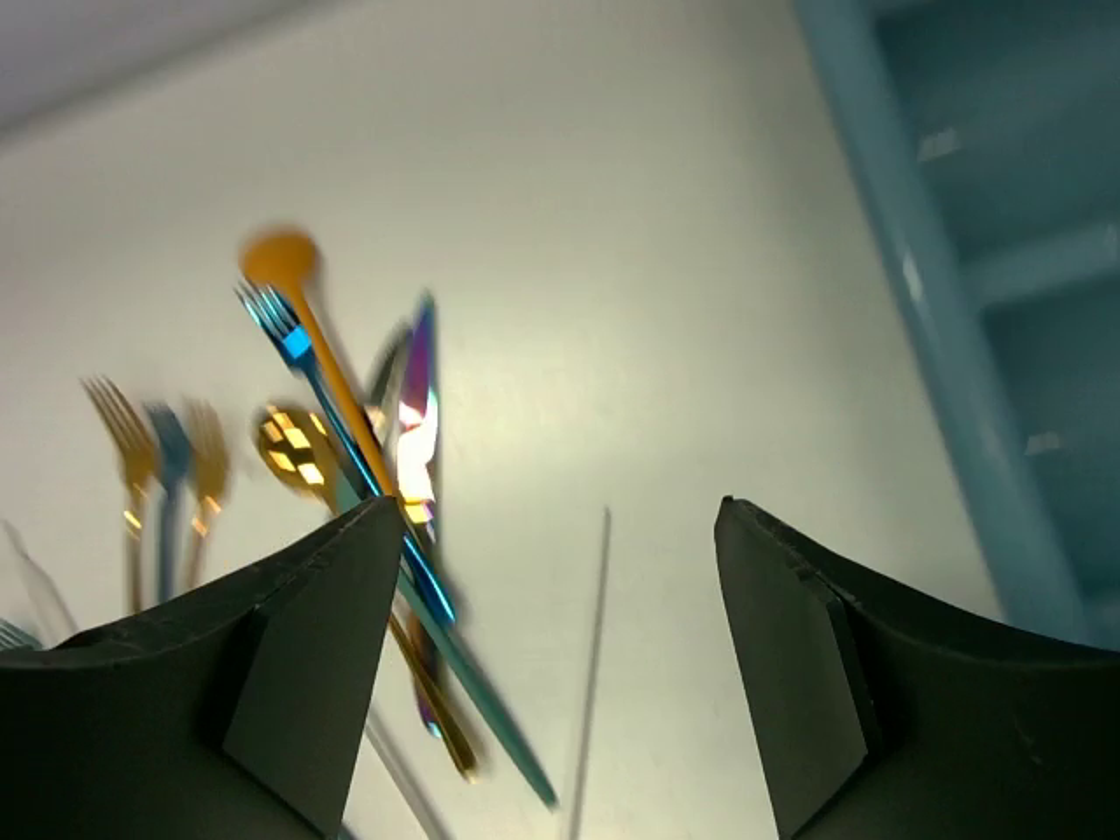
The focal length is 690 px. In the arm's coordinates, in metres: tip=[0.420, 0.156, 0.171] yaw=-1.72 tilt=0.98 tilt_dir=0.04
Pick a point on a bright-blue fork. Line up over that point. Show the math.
Bright-blue fork: pixel (298, 343)
Spot straight below the gripper: (660, 500)
Offset right in the picture ≈ -0.185 m
Offset up in the picture ≈ 0.081 m
Picture right, in the arm's axes = (cos(yaw), sin(yaw)) = (cos(-1.72), sin(-1.72)) = (-0.149, -0.989)
Picture up, in the arm's axes = (-sin(yaw), cos(yaw)) = (0.989, -0.149)
Move = offset right × picture right + offset up × picture up = -0.185 × (-0.149, -0.989) + 0.081 × (0.989, -0.149) = (0.108, 0.171) m
Goal = tip + move = (0.420, 0.156) + (0.108, 0.171) = (0.528, 0.327) m
Length of the move = √(0.108² + 0.171²) = 0.202 m
Lined up already (within 0.02 m)? 0.202 ≥ 0.02, so no
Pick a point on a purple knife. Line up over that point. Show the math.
Purple knife: pixel (417, 394)
Spot straight below the gripper: (660, 500)
Offset right in the picture ≈ -0.119 m
Offset up in the picture ≈ 0.053 m
Picture right, in the arm's axes = (cos(yaw), sin(yaw)) = (cos(-1.72), sin(-1.72)) = (-0.149, -0.989)
Picture up, in the arm's axes = (-sin(yaw), cos(yaw)) = (0.989, -0.149)
Move = offset right × picture right + offset up × picture up = -0.119 × (-0.149, -0.989) + 0.053 × (0.989, -0.149) = (0.070, 0.110) m
Goal = tip + move = (0.420, 0.156) + (0.070, 0.110) = (0.490, 0.266) m
Length of the move = √(0.070² + 0.110²) = 0.130 m
Lined up already (within 0.02 m)? 0.130 ≥ 0.02, so no
